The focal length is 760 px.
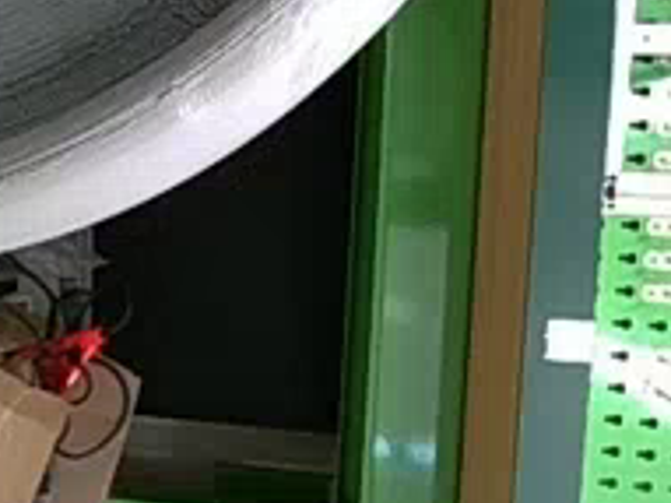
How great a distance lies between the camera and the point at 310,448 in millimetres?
1352

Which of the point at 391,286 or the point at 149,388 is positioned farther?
the point at 149,388

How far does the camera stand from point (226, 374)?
1.30 meters

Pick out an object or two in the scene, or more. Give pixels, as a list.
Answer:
- gray wheel (198, 103)

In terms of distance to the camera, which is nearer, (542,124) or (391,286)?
(542,124)

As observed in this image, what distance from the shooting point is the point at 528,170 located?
0.37 m

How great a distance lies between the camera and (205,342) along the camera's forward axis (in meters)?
1.29

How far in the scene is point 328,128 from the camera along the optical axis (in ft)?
4.09

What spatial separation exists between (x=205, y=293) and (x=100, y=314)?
19.2 cm

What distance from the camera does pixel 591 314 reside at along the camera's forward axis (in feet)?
1.20

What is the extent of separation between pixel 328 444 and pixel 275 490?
0.12 metres

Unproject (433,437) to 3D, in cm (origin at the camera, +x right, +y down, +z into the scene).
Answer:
(5.6, 11.1, 47.4)

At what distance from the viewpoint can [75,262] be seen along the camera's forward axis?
0.97 meters

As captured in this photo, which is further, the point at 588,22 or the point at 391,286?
the point at 391,286

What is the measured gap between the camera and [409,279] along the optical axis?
0.48m

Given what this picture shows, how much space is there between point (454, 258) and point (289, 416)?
2.965ft

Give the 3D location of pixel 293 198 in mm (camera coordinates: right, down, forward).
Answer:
(-73, -87, 1259)

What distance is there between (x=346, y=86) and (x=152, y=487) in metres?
0.75
